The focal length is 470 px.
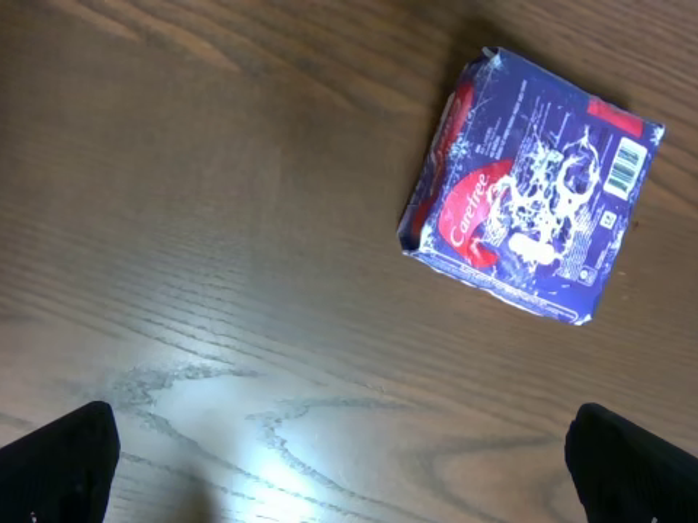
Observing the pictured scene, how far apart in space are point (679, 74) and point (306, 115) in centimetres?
26.4

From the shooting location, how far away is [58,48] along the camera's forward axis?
27.6cm

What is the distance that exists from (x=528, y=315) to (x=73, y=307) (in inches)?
11.92

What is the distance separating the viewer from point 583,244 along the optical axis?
27.2 centimetres

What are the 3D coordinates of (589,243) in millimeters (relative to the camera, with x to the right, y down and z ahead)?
(138, -10, 273)

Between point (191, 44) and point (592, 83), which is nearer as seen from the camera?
point (191, 44)

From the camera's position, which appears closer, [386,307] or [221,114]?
[221,114]

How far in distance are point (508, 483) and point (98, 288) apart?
316mm

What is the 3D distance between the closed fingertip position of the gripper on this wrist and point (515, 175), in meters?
0.205

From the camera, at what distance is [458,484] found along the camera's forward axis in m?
0.341

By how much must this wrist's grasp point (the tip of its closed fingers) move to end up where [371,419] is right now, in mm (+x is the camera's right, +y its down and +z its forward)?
(18, 75, 231)

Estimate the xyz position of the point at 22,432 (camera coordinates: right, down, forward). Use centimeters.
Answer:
(-20.8, 10.9, 29.5)

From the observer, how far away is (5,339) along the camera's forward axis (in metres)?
0.288

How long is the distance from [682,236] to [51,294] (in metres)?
0.434

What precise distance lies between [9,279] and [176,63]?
168 millimetres

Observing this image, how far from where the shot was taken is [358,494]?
0.331m

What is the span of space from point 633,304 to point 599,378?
5.9 centimetres

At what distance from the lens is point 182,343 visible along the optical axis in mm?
303

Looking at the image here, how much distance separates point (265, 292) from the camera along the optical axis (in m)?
0.307

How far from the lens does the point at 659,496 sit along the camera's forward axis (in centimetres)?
6.8

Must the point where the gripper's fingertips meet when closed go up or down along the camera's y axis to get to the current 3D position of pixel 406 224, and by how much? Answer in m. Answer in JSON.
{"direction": "up", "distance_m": 0.057}

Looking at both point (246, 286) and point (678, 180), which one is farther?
point (678, 180)

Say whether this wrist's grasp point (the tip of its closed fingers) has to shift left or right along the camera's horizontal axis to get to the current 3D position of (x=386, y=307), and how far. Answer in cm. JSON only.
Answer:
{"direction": "right", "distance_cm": 2.7}

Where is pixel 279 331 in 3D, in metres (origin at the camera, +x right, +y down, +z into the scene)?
(-0.046, 0.047, 0.311)

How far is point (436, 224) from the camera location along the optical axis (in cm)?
26.0
